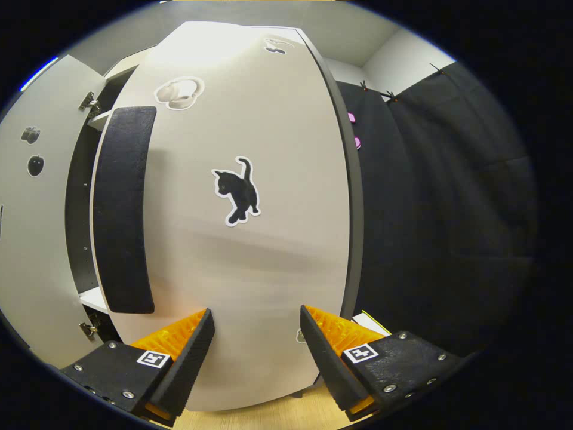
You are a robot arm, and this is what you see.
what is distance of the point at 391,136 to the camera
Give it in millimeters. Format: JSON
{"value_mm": 789}
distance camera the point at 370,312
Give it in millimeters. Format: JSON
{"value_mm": 674}
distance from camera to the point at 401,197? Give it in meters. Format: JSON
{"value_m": 0.740}
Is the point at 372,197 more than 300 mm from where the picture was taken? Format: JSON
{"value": true}
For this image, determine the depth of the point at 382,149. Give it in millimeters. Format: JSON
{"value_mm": 761}
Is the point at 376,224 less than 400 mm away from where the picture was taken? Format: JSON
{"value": false}
